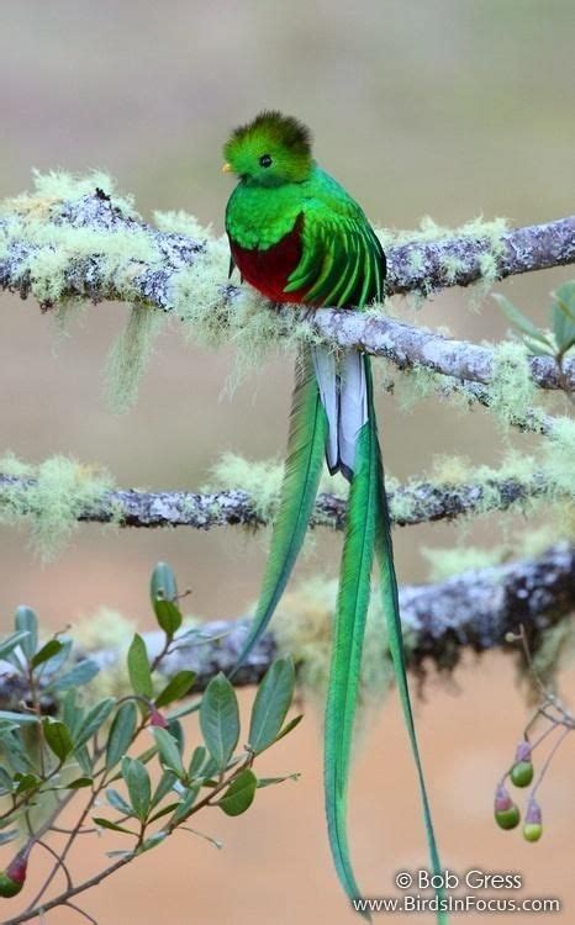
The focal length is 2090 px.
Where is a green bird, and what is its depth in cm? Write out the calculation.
Pixel: (328, 413)
Endpoints: (285, 117), (359, 894)
Apparent span = √((359 - 285)² + (894 - 117)²) = 781 px
Actual span ≈ 75.0 cm
Distance from the camera = focal length · actual span / apparent span = 2090 · 75.0 / 781 = 200.7 cm
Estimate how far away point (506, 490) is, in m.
2.31
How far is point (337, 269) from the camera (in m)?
1.98
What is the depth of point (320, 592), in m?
2.54
